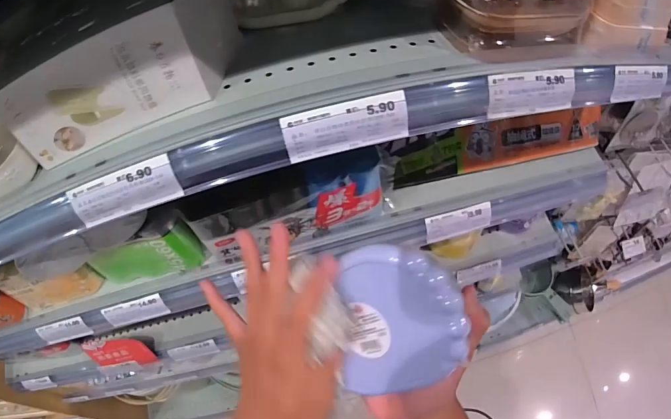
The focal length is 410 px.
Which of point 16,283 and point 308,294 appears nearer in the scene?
point 308,294

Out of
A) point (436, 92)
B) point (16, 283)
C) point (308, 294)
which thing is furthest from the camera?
point (16, 283)

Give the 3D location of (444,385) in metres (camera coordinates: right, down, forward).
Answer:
(0.075, 0.115, 0.251)

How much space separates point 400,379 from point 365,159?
0.747 feet

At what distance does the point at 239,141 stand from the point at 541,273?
4.418 feet

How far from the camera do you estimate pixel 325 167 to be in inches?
15.73

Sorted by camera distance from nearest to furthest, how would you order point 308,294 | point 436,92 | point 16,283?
point 308,294 → point 436,92 → point 16,283

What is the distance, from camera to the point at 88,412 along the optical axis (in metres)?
0.94

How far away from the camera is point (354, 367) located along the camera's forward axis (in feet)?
0.86

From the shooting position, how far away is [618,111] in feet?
1.77

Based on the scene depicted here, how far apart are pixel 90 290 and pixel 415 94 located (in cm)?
45.6

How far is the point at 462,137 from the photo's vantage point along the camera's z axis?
0.48 m

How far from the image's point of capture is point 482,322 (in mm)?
247

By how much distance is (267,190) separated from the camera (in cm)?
39.4

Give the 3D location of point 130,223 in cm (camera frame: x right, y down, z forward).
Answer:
(-20.6, 1.0, 37.7)

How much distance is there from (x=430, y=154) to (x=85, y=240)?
1.299 feet

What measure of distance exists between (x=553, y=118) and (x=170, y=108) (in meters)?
0.46

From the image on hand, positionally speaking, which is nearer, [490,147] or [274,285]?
[274,285]

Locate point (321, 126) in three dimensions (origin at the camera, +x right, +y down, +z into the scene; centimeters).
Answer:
(-0.9, -5.8, 28.4)

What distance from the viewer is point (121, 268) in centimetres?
46.1

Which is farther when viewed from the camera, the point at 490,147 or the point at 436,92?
the point at 490,147

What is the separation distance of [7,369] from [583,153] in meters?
1.17

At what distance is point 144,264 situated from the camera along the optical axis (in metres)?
0.47
